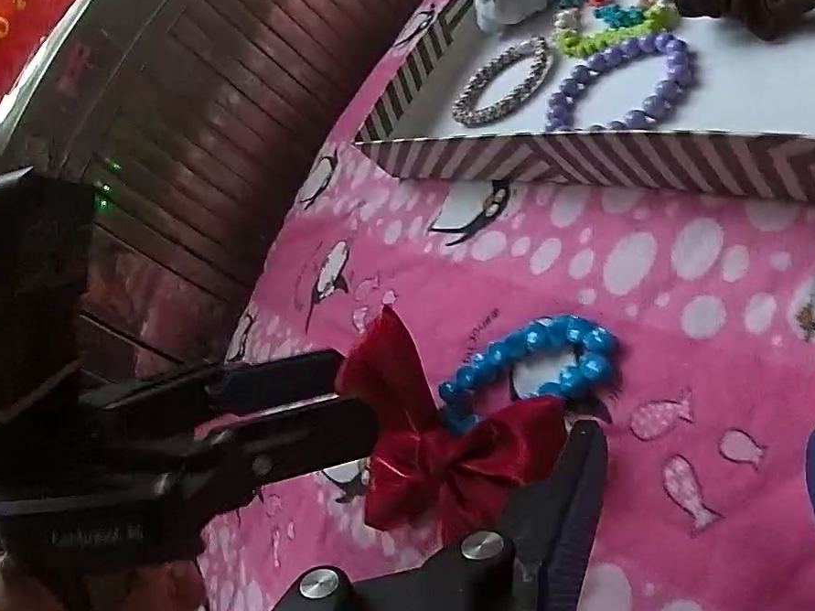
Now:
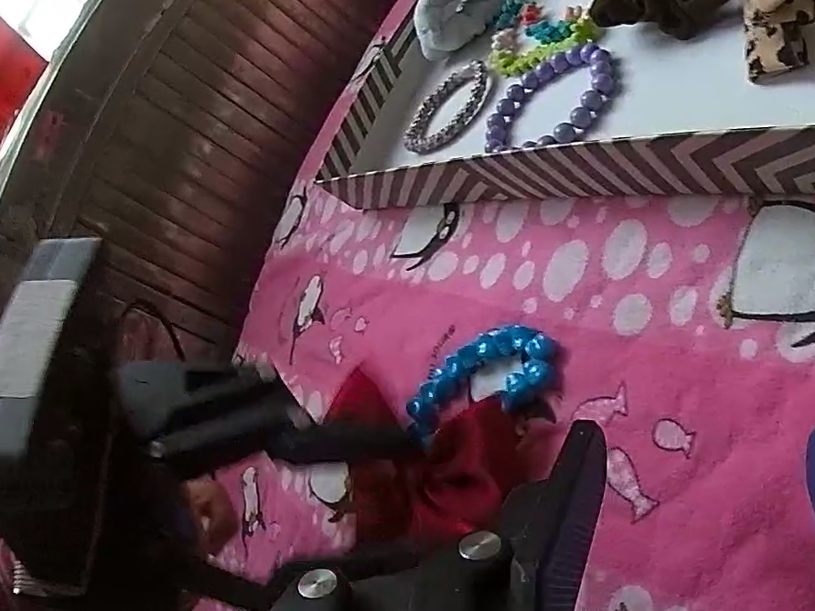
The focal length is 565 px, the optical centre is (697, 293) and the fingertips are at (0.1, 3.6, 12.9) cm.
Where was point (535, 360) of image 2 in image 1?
[593, 354]
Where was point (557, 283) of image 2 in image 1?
[620, 275]
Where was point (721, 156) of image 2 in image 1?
out of view
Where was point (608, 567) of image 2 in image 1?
[659, 581]
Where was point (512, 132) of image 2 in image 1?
[575, 113]
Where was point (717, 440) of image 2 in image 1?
[789, 455]
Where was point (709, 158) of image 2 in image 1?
[806, 164]
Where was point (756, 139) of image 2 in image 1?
out of view
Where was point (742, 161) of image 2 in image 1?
out of view
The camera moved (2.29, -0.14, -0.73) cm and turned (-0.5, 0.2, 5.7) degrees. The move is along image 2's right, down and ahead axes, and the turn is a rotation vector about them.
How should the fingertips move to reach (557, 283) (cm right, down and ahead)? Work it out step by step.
Same point in image 1: (620, 275)
Lens distortion: small
Without the rotation = (620, 275) rotated by (0.5, -0.2, -5.7) degrees = (616, 278)
Shift in x = 616 − 557 = 59 px
Pixels from centre = 616 − 697 = -81 px
Depth = (focal length × move right − pixels from centre × move ahead) ÷ shift = (565 × 2.29 − (-81) × (-0.73)) ÷ 59 = (1293.85 − 59.13) ÷ 59 = 1234.72 ÷ 59 = 20.9 cm
Right of the camera ≈ -5.3 cm
Down from the camera ≈ -0.4 cm
From the fingertips = (right, down, depth) − fingertips = (-5.3, -0.4, 20.9) − (0.1, 3.6, 12.9) = (-5.4, -4.0, 8.0) cm
If I closed now, would that point be between the fingertips? no
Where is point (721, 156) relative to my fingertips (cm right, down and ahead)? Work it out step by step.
Same point in image 1: out of view, so can't triangulate
Estimated depth ≈ 15.8 cm
Right of the camera = (x − centre x) × depth ÷ focal length = (721 − 697) × 15.8 ÷ 565 = 0.7 cm
Down from the camera = (y − centre y) × depth ÷ focal length = (156 − 293) × 15.8 ÷ 565 = -3.8 cm
From the fingertips = (right, down, depth) − fingertips = (0.7, -3.8, 15.8) − (0.1, 3.6, 12.9) = (0.6, -7.4, 2.9) cm
If I closed now, would that point be between the fingertips? no
